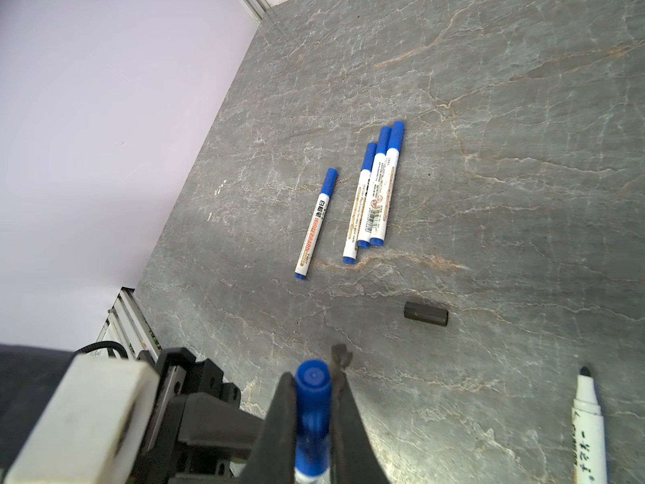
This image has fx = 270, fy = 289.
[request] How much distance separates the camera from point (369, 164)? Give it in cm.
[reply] about 31.5 centimeters
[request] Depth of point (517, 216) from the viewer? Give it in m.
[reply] about 0.230 meters
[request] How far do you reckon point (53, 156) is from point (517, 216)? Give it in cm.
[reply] about 71.2 centimeters
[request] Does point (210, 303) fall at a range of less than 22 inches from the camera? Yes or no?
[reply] yes
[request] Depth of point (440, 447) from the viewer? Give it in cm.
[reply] about 21.5 centimeters
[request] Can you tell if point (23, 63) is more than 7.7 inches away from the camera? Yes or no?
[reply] yes
